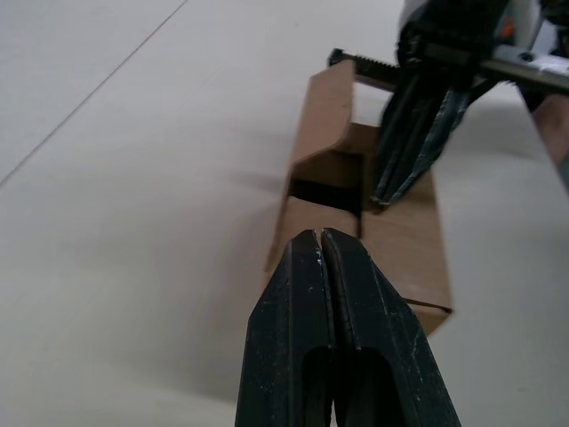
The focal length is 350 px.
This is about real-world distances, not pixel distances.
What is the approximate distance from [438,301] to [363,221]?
0.126ft

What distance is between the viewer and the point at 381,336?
5.8cm

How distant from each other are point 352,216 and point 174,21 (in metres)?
0.359

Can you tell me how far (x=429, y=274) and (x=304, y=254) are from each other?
6.7 centimetres

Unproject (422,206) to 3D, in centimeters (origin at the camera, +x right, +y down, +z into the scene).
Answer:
(5.7, -0.2, 14.3)

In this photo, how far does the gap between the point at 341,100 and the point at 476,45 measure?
6.4cm

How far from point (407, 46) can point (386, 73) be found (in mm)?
17

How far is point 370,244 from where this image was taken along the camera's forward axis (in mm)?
127

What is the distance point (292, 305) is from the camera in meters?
0.063

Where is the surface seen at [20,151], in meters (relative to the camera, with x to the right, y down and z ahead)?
(-0.182, -0.041, 0.239)

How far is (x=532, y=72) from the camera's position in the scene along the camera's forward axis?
0.468 ft

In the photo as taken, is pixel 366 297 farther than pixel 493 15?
No

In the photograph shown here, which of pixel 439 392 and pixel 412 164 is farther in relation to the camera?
pixel 412 164

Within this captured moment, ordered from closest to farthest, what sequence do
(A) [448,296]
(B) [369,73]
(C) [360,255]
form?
(C) [360,255] → (A) [448,296] → (B) [369,73]

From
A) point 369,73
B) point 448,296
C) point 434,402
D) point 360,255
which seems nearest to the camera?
point 434,402

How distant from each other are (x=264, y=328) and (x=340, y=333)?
0.013 metres

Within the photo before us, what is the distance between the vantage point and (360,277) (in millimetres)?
68

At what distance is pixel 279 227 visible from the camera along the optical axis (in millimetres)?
135

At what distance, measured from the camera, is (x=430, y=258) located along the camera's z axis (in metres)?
0.124

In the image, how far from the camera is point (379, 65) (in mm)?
173

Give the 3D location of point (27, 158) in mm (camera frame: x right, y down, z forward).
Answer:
(-180, -37, 244)

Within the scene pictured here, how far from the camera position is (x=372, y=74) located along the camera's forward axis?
17.2cm

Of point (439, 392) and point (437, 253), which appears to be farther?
point (437, 253)
